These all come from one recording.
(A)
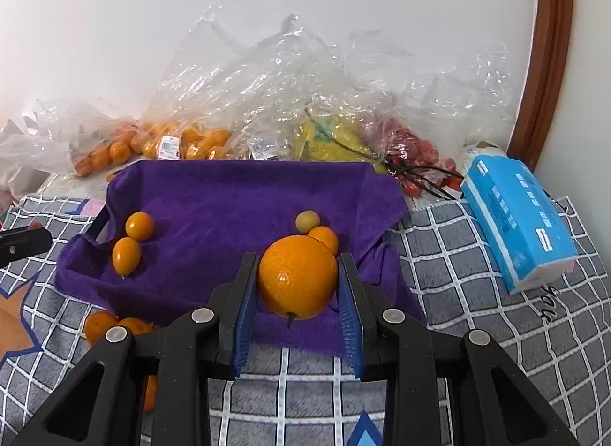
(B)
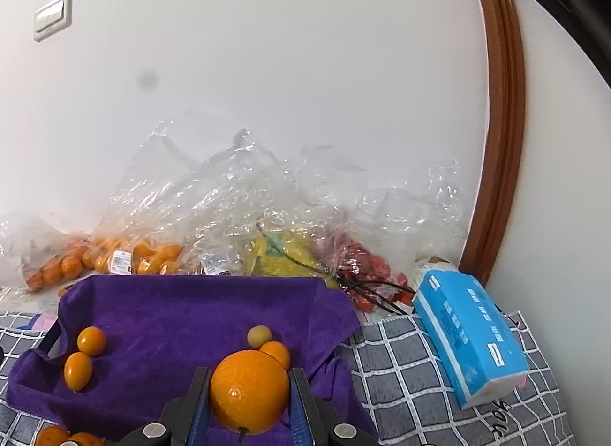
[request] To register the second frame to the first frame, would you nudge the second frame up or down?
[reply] up
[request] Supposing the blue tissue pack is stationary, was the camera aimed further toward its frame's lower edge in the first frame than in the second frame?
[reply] yes
